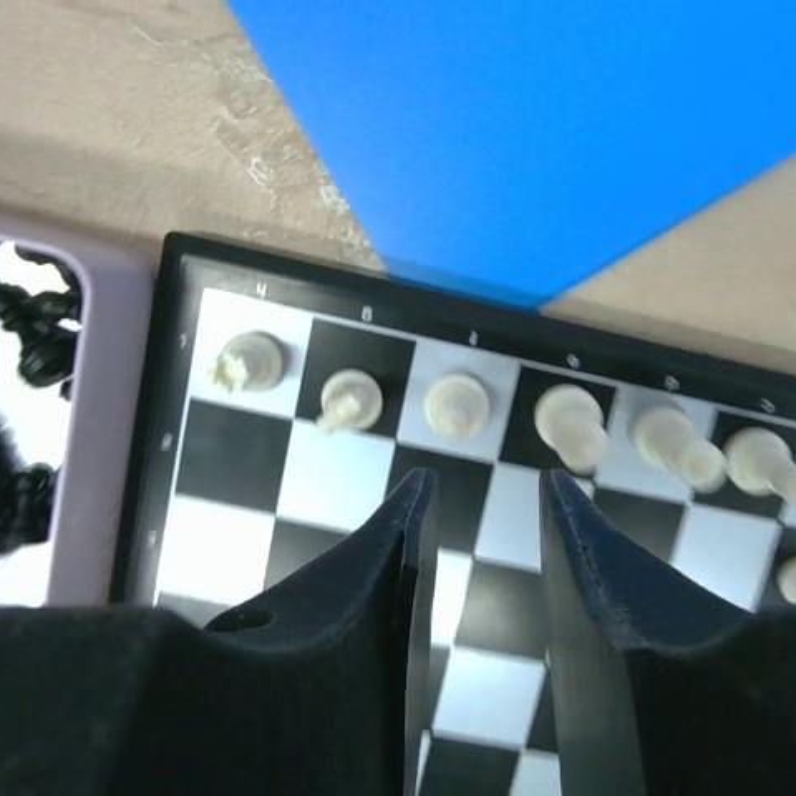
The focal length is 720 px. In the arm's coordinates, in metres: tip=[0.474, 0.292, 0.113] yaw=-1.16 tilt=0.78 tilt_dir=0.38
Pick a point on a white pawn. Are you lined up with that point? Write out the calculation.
White pawn: at (675, 448)
Spot straight below the gripper: (483, 432)
Offset right in the image ≈ 0.056 m
Offset up in the image ≈ -0.004 m
Image right, in the arm's axes = (cos(yaw), sin(yaw)) = (cos(-1.16), sin(-1.16)) = (0.399, -0.917)
Image up, in the arm's axes = (-sin(yaw), cos(yaw)) = (0.917, 0.399)
Move = offset right × image right + offset up × image up = 0.056 × (0.399, -0.917) + (-0.004) × (0.917, 0.399) = (0.019, -0.053) m
Goal = tip + move = (0.474, 0.292) + (0.019, -0.053) = (0.493, 0.239) m
Distance to move = √(0.019² + (-0.053)²) = 0.056 m
Lined up (within 0.02 m)? 0.056 ≥ 0.02, so no
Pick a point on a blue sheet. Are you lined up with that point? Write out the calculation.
Blue sheet: at (528, 128)
Spot straight below the gripper: (483, 432)
Offset right in the image ≈ 0.014 m
Offset up in the image ≈ 0.092 m
Image right, in the arm's axes = (cos(yaw), sin(yaw)) = (cos(-1.16), sin(-1.16)) = (0.399, -0.917)
Image up, in the arm's axes = (-sin(yaw), cos(yaw)) = (0.917, 0.399)
Move = offset right × image right + offset up × image up = 0.014 × (0.399, -0.917) + 0.092 × (0.917, 0.399) = (0.090, 0.024) m
Goal = tip + move = (0.474, 0.292) + (0.090, 0.024) = (0.564, 0.316) m
Distance to move = √(0.090² + 0.024²) = 0.093 m
Lined up (within 0.02 m)? 0.093 ≥ 0.02, so no
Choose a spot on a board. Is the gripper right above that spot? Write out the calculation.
Board: at (256, 488)
Spot straight below the gripper: (483, 432)
Offset right in the image ≈ -0.071 m
Offset up in the image ≈ -0.017 m
Image right, in the arm's axes = (cos(yaw), sin(yaw)) = (cos(-1.16), sin(-1.16)) = (0.399, -0.917)
Image up, in the arm's axes = (-sin(yaw), cos(yaw)) = (0.917, 0.399)
Move = offset right × image right + offset up × image up = -0.071 × (0.399, -0.917) + (-0.017) × (0.917, 0.399) = (-0.044, 0.058) m
Goal = tip + move = (0.474, 0.292) + (-0.044, 0.058) = (0.430, 0.350) m
Distance to move = √((-0.044)² + 0.058²) = 0.073 m
Lined up (within 0.02 m)? 0.073 ≥ 0.02, so no
